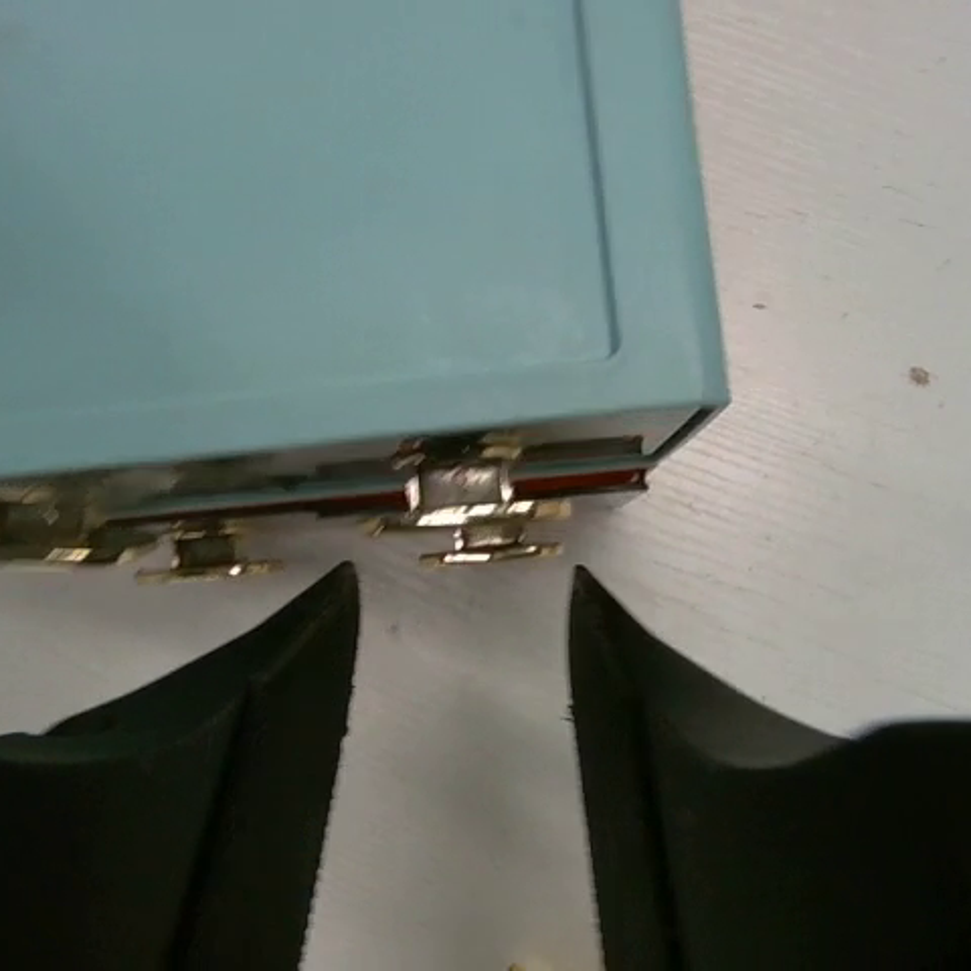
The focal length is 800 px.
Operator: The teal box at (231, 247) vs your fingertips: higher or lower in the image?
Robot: Higher.
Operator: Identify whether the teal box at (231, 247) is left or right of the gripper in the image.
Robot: Left.
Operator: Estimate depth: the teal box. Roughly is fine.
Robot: 5 inches.
